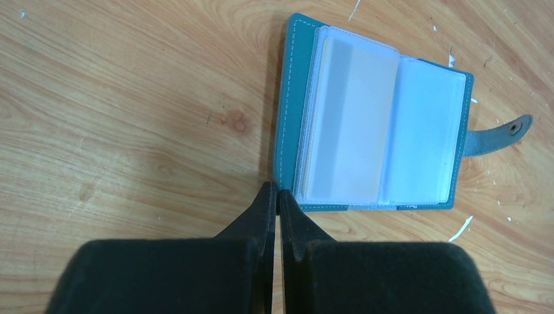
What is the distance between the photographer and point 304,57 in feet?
0.49

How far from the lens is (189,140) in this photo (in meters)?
0.14

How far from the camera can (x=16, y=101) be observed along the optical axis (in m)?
0.11

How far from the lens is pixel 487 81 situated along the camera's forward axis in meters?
0.23

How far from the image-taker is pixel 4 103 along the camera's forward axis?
0.354ft

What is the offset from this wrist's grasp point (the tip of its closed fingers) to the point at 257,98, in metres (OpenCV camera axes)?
(-0.013, -0.051, 0.001)

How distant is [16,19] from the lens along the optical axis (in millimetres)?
107

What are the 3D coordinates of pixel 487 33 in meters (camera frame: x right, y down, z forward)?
(0.168, -0.103, 0.227)

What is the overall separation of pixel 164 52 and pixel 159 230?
84 mm

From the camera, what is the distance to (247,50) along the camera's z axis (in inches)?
5.74

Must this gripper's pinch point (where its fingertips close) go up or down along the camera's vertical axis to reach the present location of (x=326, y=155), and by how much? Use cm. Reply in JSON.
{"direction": "up", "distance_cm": 2.1}

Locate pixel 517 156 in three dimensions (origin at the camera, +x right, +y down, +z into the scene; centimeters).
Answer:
(22.2, -0.3, 26.2)

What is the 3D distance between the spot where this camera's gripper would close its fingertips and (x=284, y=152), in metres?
0.02

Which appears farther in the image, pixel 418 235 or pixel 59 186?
pixel 418 235

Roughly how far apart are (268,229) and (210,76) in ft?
0.28

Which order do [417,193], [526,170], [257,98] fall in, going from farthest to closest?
[526,170] > [417,193] > [257,98]

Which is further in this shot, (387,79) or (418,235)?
(418,235)

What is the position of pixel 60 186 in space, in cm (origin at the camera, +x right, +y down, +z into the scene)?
(-9.3, 1.1, 11.7)

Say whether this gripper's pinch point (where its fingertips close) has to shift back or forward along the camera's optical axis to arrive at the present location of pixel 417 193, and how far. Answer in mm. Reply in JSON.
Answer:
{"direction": "forward", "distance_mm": 45}

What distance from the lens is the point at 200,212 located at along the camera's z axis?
143 mm

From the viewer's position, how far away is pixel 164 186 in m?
0.13

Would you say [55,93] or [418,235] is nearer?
[55,93]

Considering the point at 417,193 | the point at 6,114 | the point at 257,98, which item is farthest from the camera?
the point at 417,193

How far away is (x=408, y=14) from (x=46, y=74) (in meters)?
0.21

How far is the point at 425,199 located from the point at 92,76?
0.21 metres

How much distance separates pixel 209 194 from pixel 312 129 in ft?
0.21
